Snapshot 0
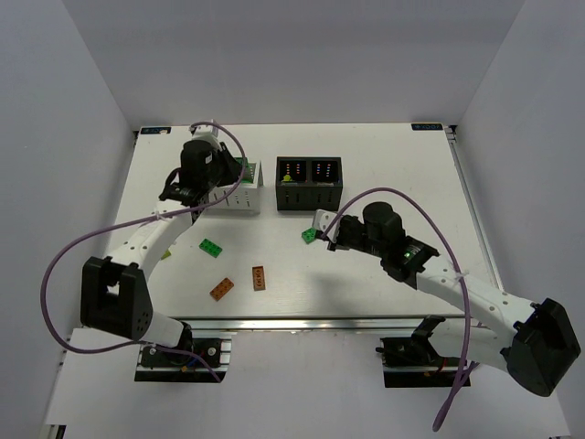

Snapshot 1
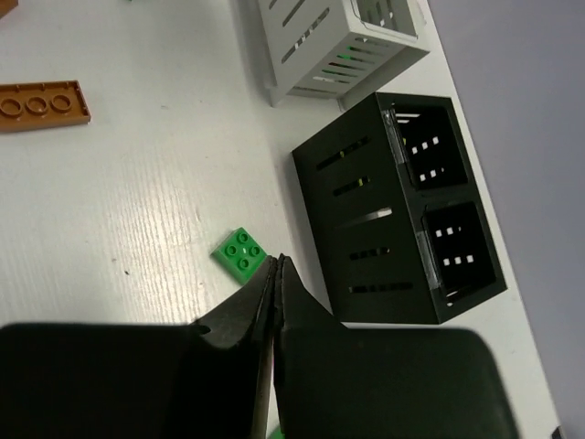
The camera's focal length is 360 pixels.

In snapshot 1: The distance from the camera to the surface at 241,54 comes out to 384 mm.
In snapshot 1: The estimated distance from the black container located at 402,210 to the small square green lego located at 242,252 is 140 mm.
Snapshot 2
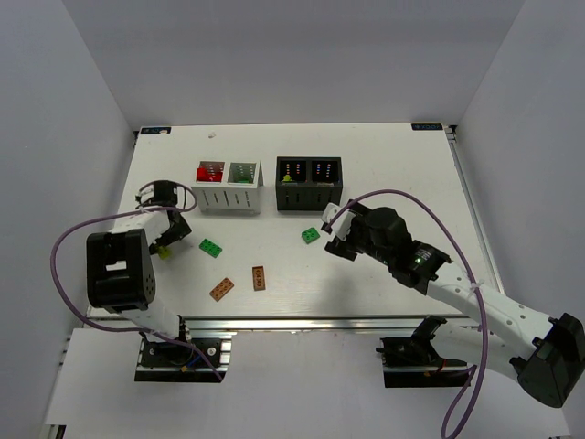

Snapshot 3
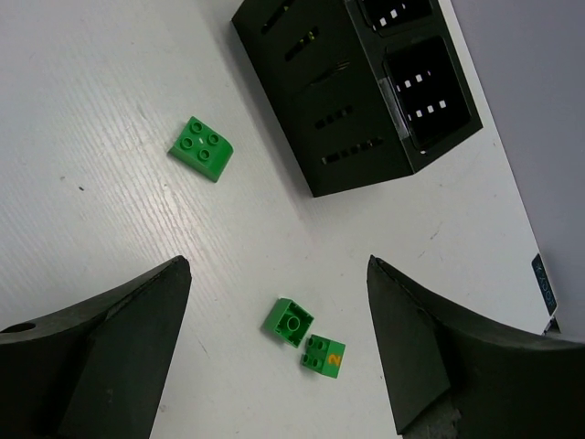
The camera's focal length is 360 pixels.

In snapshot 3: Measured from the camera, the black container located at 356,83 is 260 mm away.
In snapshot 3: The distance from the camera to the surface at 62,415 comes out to 70 mm.
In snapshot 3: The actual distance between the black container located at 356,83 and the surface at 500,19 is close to 378 mm.
